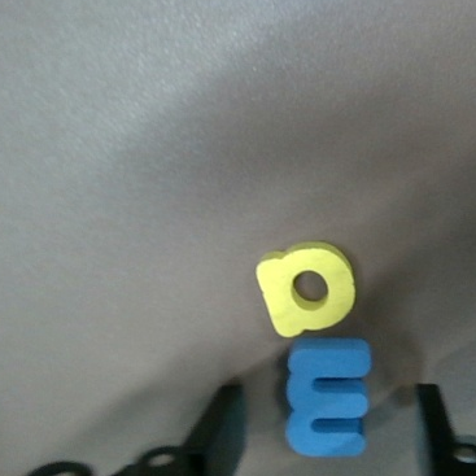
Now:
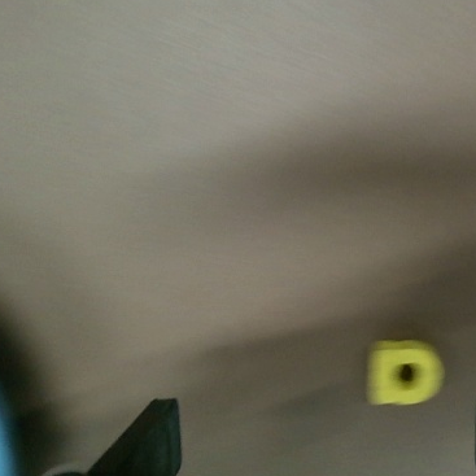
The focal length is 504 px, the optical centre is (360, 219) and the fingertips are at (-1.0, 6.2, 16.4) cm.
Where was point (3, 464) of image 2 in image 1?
out of view
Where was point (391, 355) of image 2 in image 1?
[277, 267]
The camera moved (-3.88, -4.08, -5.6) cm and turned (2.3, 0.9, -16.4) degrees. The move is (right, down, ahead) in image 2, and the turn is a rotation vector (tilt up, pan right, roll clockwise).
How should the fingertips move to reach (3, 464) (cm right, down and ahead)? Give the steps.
Same point in image 1: out of view, so can't triangulate
Depth ≈ 17.1 cm
Right of the camera ≈ -12.3 cm
Down from the camera ≈ 8.4 cm
From the fingertips = (right, down, depth) − fingertips = (-12.3, 8.4, 17.1) − (-1.0, 6.2, 16.4) = (-11.3, 2.2, 0.7) cm
If I closed now, would that point be between the fingertips? no
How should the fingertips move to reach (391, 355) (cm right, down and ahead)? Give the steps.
Same point in image 1: (277, 267)
Lens distortion: small
Corrected for the turn = (277, 267) rotated by (-2.3, -0.9, 16.4) degrees = (255, 261)
Shift in x = 255 − 391 = -136 px
Pixels from centre = 255 − 360 = -105 px
Depth = (focal length × move right − pixels from centre × move ahead) / shift = (504 × (-3.88) − (-105) × (-5.6)) / (-136) = (-1955.52 − 588) / (-136) = -2543.52 / (-136) = 18.7 cm
Right of the camera = (x − centre x) × depth / focal length = (391 − 360) × 18.7 / 504 = 1.2 cm
Down from the camera = (y − centre y) × depth / focal length = (355 − 219) × 18.7 / 504 = 5.0 cm
From the fingertips = (right, down, depth) − fingertips = (1.2, 5.0, 18.7) − (-1.0, 6.2, 16.4) = (2.2, -1.2, 2.3) cm
If I closed now, would that point be between the fingertips? no
